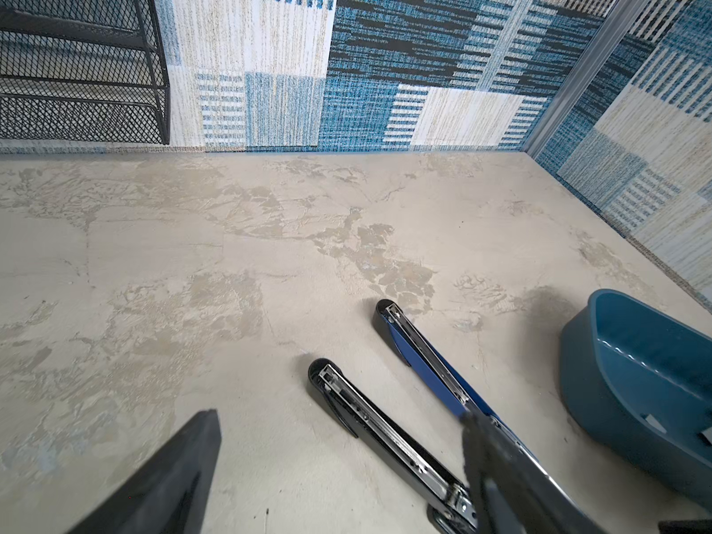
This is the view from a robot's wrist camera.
Q1. Tell me how far into the scene the surface at column 70, row 296 sits, measured from the camera. Give it in centimeters.
A1. 27.2 centimetres

Q2. Order the surface at column 463, row 164 and the surface at column 422, row 366 by distance to the camera: which is closest?
A2. The surface at column 422, row 366

Q3. Range to the surface at column 577, row 107 (centimeters)?
A3. 68.9 centimetres

Q4. Give me the depth of the surface at column 176, row 386. Give it in centimeters.
A4. 25.0 centimetres

Q5. distance from camera to the surface at column 321, row 386 (centimeters)?
A5. 25.7 centimetres

Q6. Is the surface at column 93, row 385 nearer than 13 centimetres to the camera or not? Write 1 for yes and 0 for no.
A6. 0

Q7. need distance the surface at column 176, row 386 to the surface at column 321, row 386
Give it in centimeters.
A7. 12.4 centimetres

